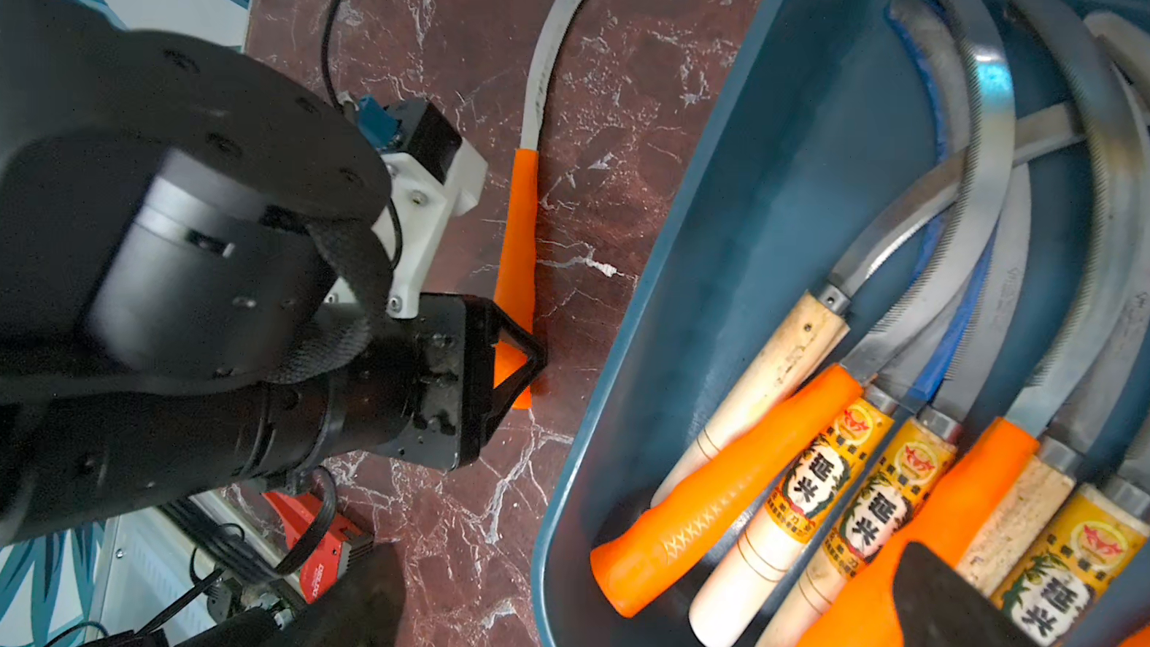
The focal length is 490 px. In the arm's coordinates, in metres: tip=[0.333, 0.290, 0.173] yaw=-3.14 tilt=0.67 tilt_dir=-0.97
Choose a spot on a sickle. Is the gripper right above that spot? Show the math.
Sickle: pixel (519, 220)
Spot straight below the gripper: (767, 437)
Offset right in the image ≈ -0.148 m
Offset up in the image ≈ 0.101 m
Image right, in the arm's axes = (cos(yaw), sin(yaw)) = (cos(-3.14), sin(-3.14)) = (-1.000, -0.002)
Image up, in the arm's axes = (-sin(yaw), cos(yaw)) = (0.002, -1.000)
Move = offset right * image right + offset up * image up = -0.148 * (-1.000, -0.002) + 0.101 * (0.002, -1.000) = (0.148, -0.101) m
New position = tip + move = (0.333, 0.290) + (0.148, -0.101) = (0.481, 0.189) m
Distance to move = sqrt(0.148^2 + (-0.101)^2) = 0.179 m
Lined up (within 0.02 m)? 0.179 >= 0.02, so no
